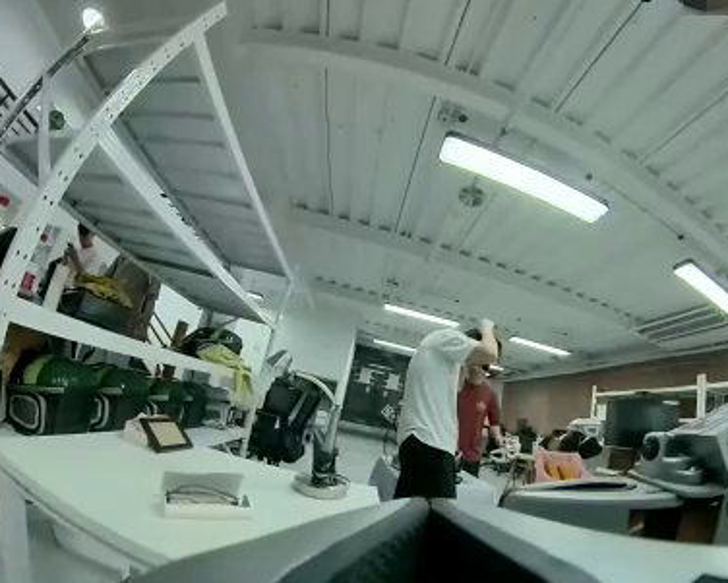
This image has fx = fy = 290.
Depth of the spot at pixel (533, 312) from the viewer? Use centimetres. 388.9 cm
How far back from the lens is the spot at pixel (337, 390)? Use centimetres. 438.4 cm
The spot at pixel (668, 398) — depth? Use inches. 100.2 in
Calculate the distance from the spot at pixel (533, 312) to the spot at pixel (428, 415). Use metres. 3.517 m
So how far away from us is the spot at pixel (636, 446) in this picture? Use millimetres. 2577 mm
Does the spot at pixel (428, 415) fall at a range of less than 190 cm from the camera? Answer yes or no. yes
